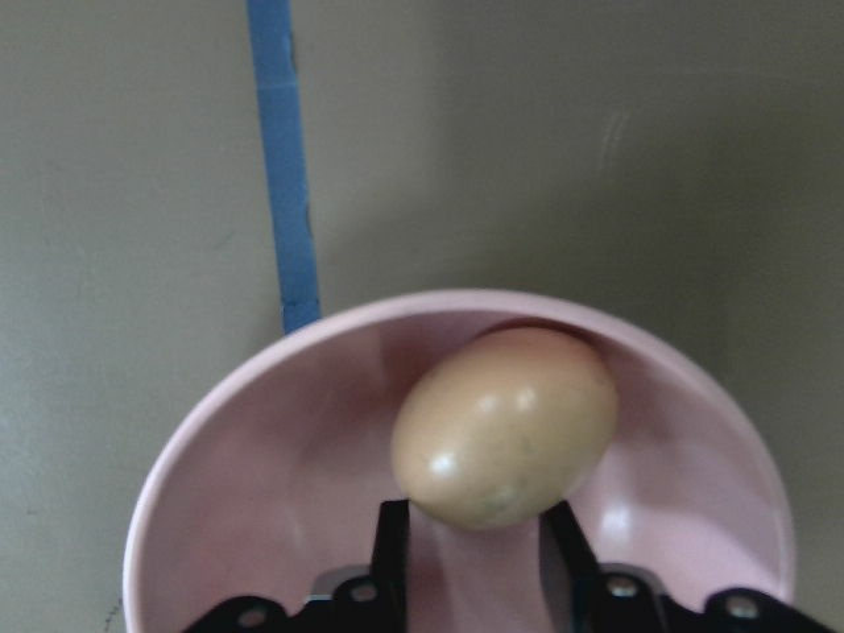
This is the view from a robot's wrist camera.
estimated depth of the egg (mm):
135
true width of the egg (mm):
56
